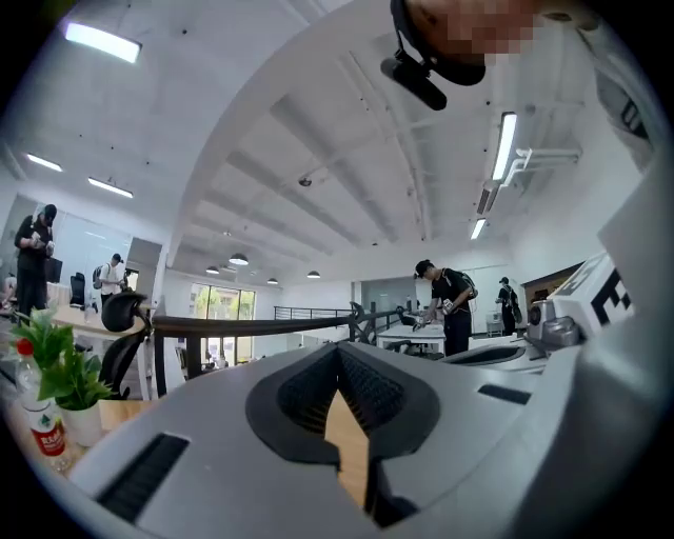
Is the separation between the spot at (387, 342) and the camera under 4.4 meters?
yep
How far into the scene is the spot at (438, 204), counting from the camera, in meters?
3.462 meters
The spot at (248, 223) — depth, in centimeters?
452.4 centimeters
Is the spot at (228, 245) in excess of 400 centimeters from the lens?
yep
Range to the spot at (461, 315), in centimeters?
150.5 centimeters
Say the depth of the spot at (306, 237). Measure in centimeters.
586.6 centimeters
